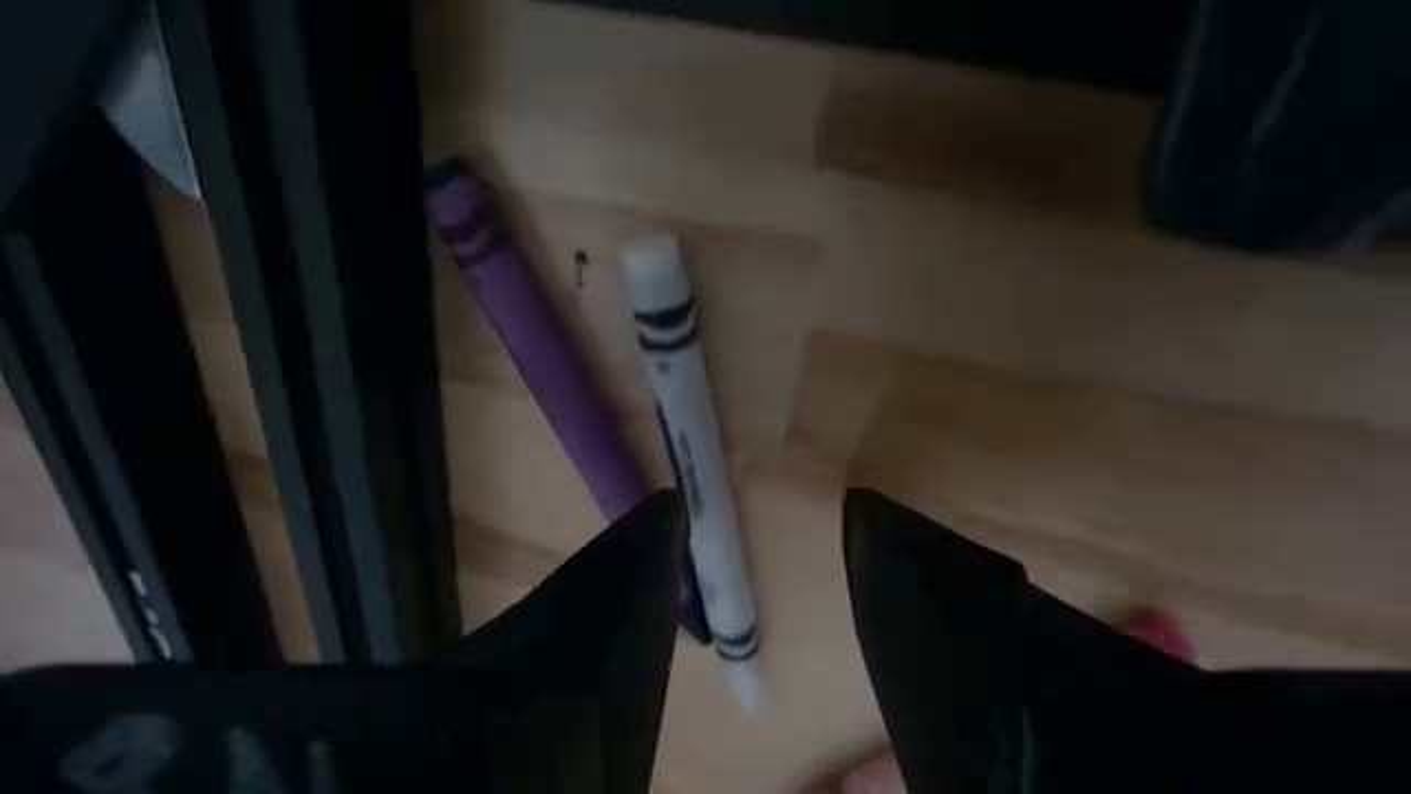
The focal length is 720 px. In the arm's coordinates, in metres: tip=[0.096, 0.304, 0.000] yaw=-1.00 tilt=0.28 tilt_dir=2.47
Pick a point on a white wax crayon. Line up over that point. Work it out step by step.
White wax crayon: pixel (688, 473)
Where the gripper would land: (780, 516)
Error right in the image ≈ -0.013 m
Error up in the image ≈ 0.009 m
Image right, in the arm's axes = (cos(yaw), sin(yaw)) = (cos(-1.00), sin(-1.00)) = (0.540, -0.841)
Image up, in the arm's axes = (-sin(yaw), cos(yaw)) = (0.841, 0.540)
Move = error right · image right + error up · image up = -0.013 · (0.540, -0.841) + 0.009 · (0.841, 0.540) = (0.001, 0.016) m
New position = tip + move = (0.096, 0.304) + (0.001, 0.016) = (0.097, 0.320) m
Distance to move = √(0.001² + 0.016²) = 0.016 m
Lined up to begin with (within 0.02 m)? 0.016 < 0.02, so yes
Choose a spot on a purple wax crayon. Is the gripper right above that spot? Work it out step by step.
Purple wax crayon: pixel (541, 384)
Where the gripper would land: (780, 516)
Error right in the image ≈ -0.036 m
Error up in the image ≈ 0.021 m
Image right, in the arm's axes = (cos(yaw), sin(yaw)) = (cos(-1.00), sin(-1.00)) = (0.540, -0.841)
Image up, in the arm's axes = (-sin(yaw), cos(yaw)) = (0.841, 0.540)
Move = error right · image right + error up · image up = -0.036 · (0.540, -0.841) + 0.021 · (0.841, 0.540) = (-0.002, 0.042) m
New position = tip + move = (0.096, 0.304) + (-0.002, 0.042) = (0.094, 0.346) m
Distance to move = √((-0.002)² + 0.042²) = 0.042 m
Lined up (within 0.02 m)? 0.042 ≥ 0.02, so no
